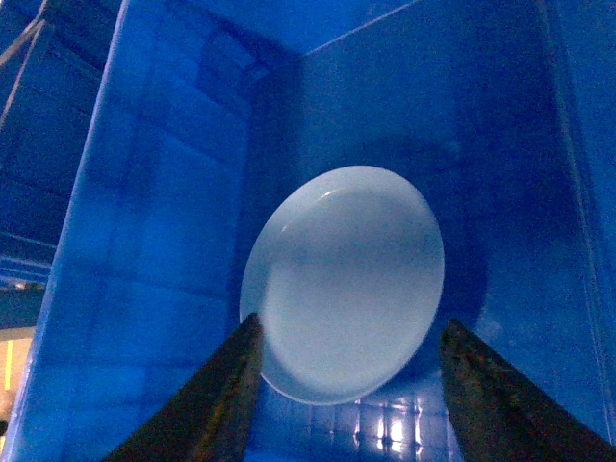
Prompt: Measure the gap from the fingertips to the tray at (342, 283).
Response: Approximately 221 mm

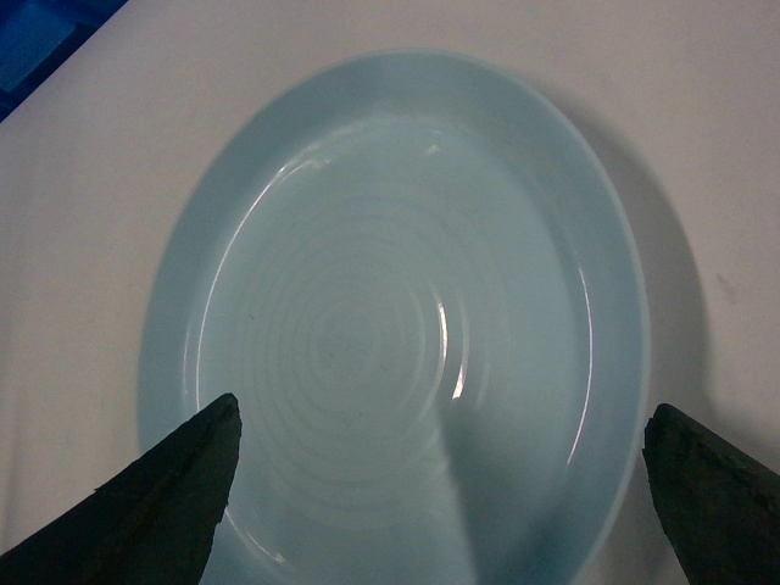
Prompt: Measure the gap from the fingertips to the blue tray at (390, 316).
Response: Approximately 53 mm

